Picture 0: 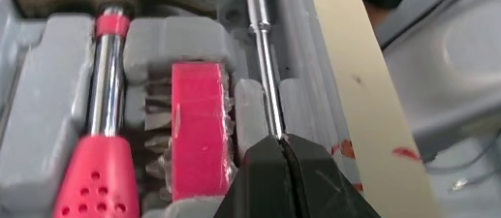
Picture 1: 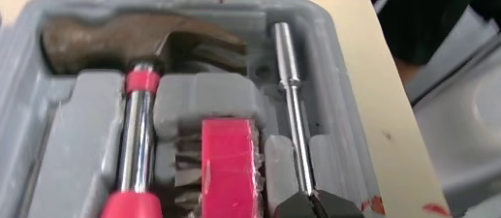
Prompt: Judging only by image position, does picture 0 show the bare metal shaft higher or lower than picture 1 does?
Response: Higher

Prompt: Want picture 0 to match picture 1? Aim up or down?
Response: Up

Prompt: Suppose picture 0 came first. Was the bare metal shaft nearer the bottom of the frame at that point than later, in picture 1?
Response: No

